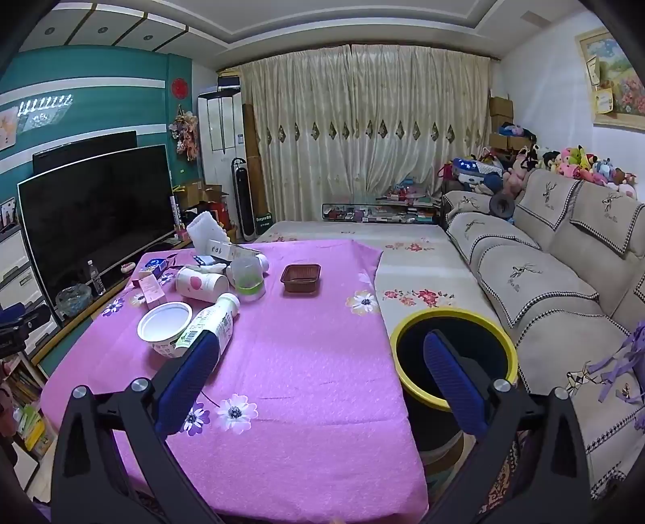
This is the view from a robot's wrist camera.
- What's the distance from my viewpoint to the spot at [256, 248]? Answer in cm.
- roughly 59.7 cm
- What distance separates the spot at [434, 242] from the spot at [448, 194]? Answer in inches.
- roughly 18.9 in
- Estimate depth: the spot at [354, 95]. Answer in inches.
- roughly 90.5 in
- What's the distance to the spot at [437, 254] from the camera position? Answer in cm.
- roughly 172.4 cm
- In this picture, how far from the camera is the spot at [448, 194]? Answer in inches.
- roughly 76.9 in
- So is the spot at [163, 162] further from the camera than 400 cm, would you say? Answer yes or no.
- no
